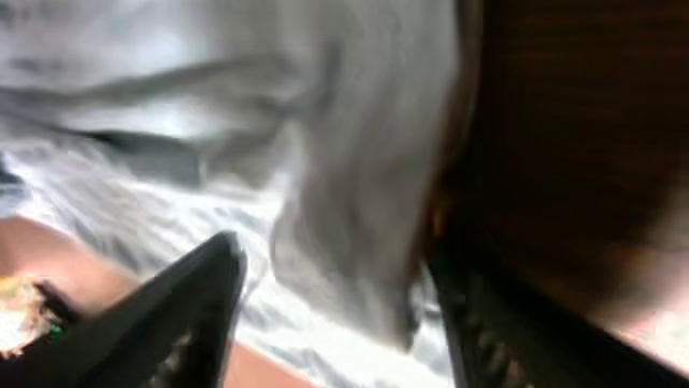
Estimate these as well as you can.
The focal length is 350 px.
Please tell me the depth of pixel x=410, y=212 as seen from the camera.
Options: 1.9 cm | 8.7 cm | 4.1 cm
8.7 cm
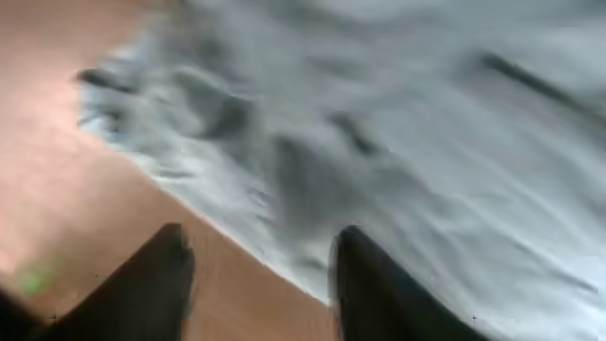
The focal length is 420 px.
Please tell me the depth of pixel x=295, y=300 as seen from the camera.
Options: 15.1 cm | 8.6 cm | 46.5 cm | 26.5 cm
26.5 cm
